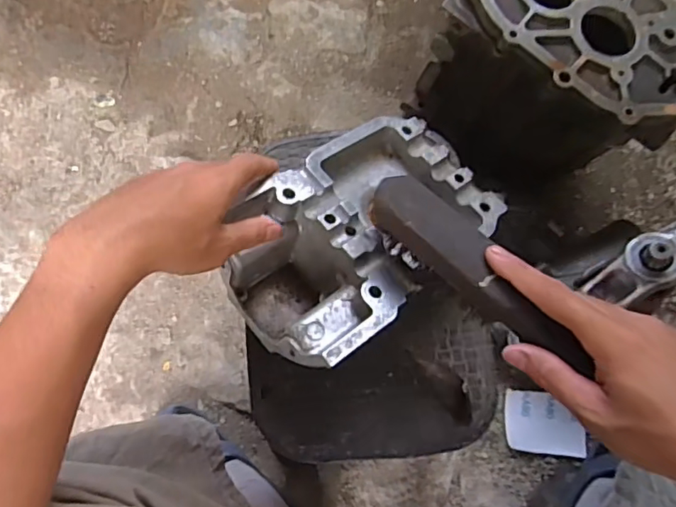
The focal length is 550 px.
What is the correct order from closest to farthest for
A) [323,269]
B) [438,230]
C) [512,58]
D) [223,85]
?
[438,230] < [323,269] < [512,58] < [223,85]

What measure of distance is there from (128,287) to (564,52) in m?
0.51

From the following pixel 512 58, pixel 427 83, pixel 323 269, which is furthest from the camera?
pixel 427 83

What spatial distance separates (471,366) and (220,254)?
22.6cm

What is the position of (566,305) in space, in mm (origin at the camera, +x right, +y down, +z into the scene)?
(127, 29, 327)

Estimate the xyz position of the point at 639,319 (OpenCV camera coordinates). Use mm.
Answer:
(164, 36, 325)

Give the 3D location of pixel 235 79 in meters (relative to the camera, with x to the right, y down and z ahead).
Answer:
(-0.162, -0.269, 0.818)

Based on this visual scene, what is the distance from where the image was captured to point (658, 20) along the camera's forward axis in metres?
0.60

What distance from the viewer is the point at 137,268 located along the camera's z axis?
11.09 inches

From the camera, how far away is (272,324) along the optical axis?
0.43 metres

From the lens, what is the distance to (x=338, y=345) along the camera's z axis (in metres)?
0.36

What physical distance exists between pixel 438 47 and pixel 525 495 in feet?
1.80

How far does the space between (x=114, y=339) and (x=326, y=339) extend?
1.508 feet

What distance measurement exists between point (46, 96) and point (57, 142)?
79mm

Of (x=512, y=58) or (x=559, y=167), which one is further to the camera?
(x=559, y=167)

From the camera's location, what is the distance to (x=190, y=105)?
2.639 feet

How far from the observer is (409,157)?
47.0 cm

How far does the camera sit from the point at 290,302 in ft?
1.47

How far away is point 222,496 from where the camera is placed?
513 mm

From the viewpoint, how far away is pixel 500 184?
2.613 ft

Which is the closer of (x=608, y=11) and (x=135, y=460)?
(x=135, y=460)

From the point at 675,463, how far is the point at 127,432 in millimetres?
376

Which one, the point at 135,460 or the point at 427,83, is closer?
the point at 135,460
